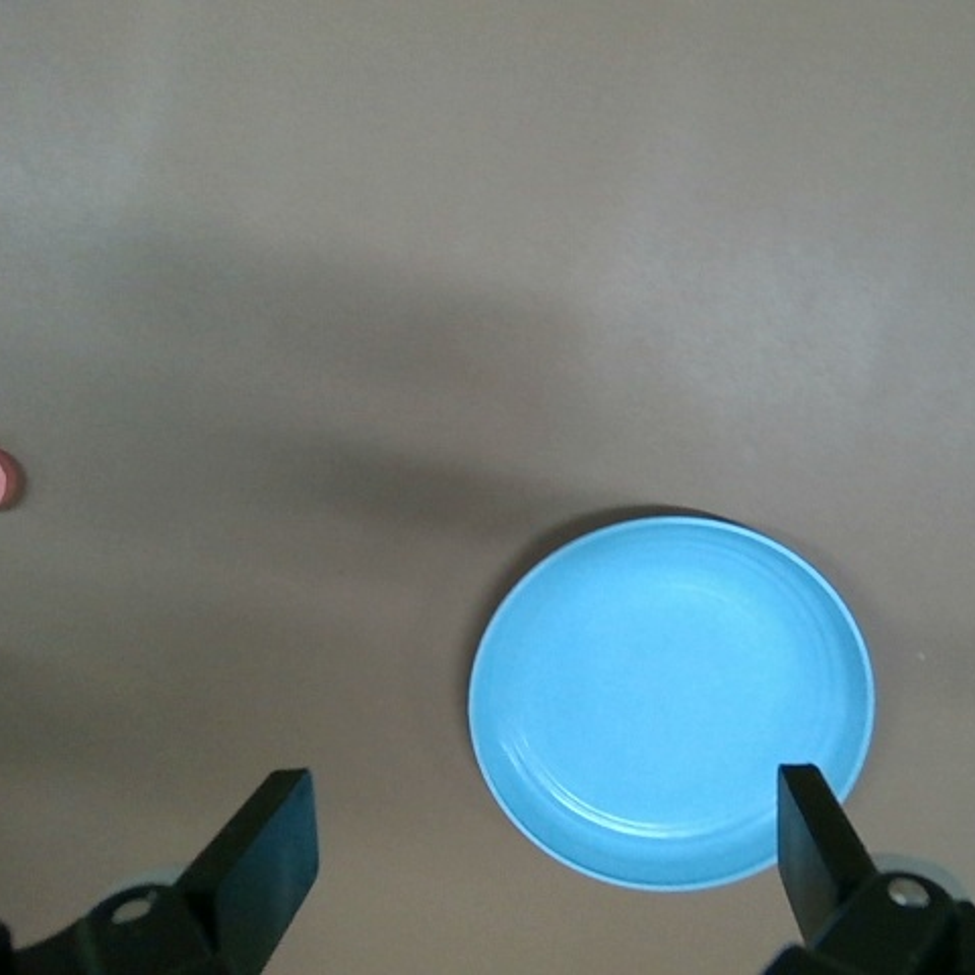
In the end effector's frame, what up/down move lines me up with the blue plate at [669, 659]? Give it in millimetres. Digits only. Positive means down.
53
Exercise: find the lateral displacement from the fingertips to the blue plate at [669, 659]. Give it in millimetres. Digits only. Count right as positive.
48
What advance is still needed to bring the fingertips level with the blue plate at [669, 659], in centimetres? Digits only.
23.0
